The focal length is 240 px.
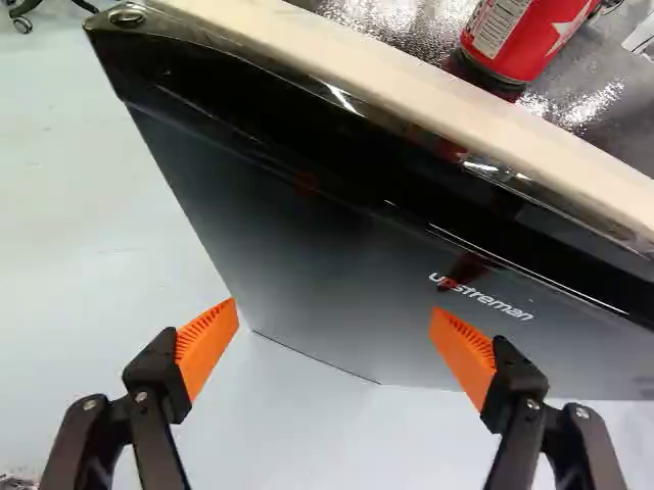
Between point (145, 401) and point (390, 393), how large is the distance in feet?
2.79

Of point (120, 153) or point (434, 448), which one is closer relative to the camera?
point (434, 448)

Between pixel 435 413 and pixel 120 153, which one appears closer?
pixel 435 413

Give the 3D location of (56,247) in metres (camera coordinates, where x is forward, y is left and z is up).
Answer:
(0.772, 0.910, 0.025)

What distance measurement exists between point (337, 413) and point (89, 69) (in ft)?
6.23

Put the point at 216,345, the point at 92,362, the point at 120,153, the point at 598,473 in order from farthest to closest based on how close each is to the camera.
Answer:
the point at 120,153 > the point at 92,362 > the point at 216,345 > the point at 598,473

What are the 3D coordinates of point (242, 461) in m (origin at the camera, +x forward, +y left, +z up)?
(0.648, 0.250, -0.558)

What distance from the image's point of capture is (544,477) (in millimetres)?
786

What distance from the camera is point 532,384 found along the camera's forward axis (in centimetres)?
10.5

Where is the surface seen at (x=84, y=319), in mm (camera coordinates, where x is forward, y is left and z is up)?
(706, 744, -189)

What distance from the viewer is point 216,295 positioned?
81.5 centimetres

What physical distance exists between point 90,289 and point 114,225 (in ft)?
0.77

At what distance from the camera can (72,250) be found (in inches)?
30.67

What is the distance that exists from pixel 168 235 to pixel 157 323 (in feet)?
1.02

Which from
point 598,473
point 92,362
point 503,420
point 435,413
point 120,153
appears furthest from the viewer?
point 120,153

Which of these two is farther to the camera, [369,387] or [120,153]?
[120,153]

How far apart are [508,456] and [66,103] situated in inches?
68.29

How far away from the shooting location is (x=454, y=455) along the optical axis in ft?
2.50

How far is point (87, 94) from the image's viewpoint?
1075 mm

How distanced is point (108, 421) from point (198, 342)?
0.145ft

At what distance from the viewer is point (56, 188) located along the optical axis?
0.86m

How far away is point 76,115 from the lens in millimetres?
1011

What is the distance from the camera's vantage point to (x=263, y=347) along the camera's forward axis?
77.9 centimetres
